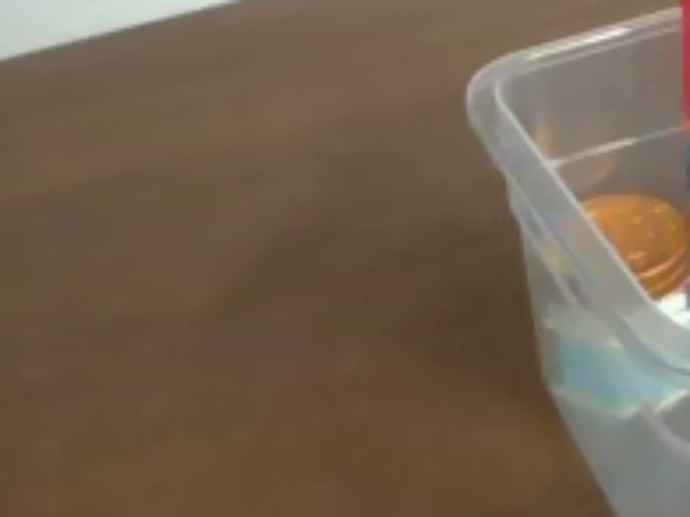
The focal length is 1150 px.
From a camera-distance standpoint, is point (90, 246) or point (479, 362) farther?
point (90, 246)

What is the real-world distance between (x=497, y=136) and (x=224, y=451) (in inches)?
5.19

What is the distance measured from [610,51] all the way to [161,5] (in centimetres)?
35.5

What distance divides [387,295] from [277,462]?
0.261 ft

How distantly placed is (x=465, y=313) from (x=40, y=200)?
0.663ft

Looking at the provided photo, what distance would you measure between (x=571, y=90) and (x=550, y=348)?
2.68 inches

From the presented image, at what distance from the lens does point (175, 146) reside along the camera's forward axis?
0.497 meters

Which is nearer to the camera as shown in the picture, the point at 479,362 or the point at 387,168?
the point at 479,362

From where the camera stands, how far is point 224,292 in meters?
0.408

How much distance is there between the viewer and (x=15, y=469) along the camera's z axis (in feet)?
1.155

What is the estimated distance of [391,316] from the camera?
0.381 meters

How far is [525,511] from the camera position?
30.7 cm

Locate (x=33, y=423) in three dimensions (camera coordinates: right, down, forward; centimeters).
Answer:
(-10.1, 5.4, 36.9)

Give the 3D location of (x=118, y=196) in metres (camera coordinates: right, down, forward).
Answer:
(-0.093, -0.025, 0.472)

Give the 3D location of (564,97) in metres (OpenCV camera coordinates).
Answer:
(0.057, -0.042, 0.302)

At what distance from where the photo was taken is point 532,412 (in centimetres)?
33.5

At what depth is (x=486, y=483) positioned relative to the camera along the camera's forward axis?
31.7 centimetres

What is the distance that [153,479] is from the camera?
339mm

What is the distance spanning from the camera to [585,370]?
266mm

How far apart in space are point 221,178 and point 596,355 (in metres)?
0.247
